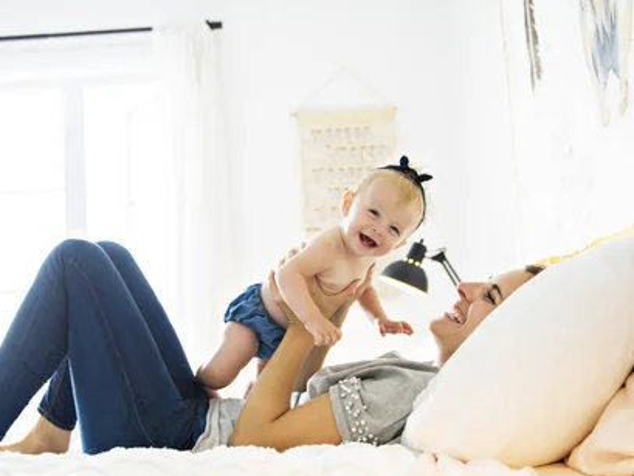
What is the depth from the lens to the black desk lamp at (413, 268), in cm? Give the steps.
Edges: (380, 274), (458, 274)
Real size parallel to the image plane: about 24.8 cm
Size in pixels = 458 - 380 = 78 px
Focal length: about 730 px
Depth = focal length * real size / size in pixels = 730 * 24.8 / 78 = 232.1 cm
